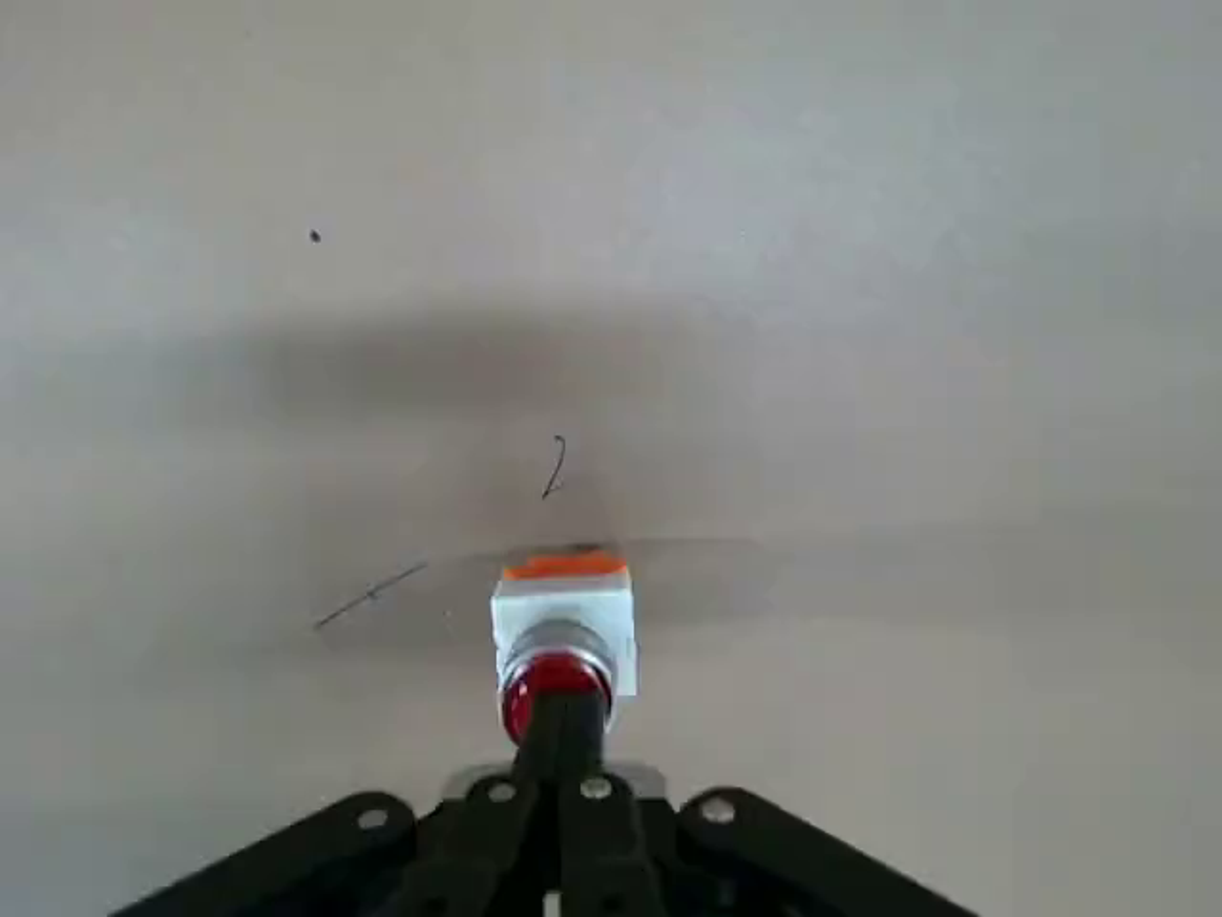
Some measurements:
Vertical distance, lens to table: 226 mm
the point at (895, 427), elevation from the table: 0 mm
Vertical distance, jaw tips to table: 88 mm
